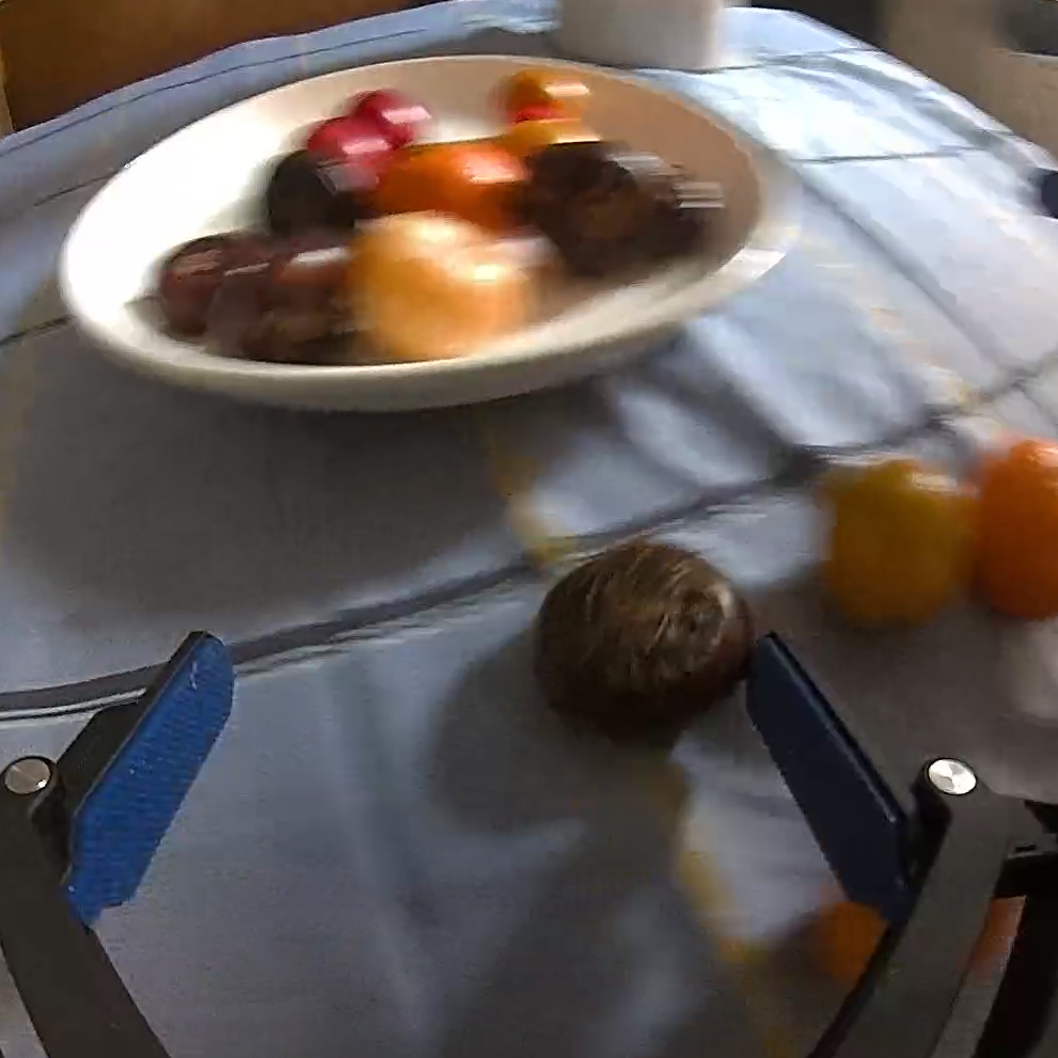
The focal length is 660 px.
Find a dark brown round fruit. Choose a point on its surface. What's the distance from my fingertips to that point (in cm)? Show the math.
Where the fingertips would meet: pixel (485, 633), depth ≈ 13.1 cm
Dark brown round fruit: pixel (641, 632), depth ≈ 11.2 cm
Forward = object depth − fingertip depth = 11.2 − 13.1 = -1.9 cm
Right of the fingertips ≈ 2.8 cm
Down from the fingertips ≈ -0.4 cm
Distance = √(forward² + right² + down²) = √((-1.9)² + 2.8² + (-0.4)²) = 3.4 cm
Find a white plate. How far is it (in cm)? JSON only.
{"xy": [202, 178], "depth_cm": 25.3}
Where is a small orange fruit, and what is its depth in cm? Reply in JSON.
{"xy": [1043, 521], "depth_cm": 10.7}
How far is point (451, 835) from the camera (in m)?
0.110
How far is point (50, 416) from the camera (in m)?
0.189
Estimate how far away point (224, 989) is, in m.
0.087
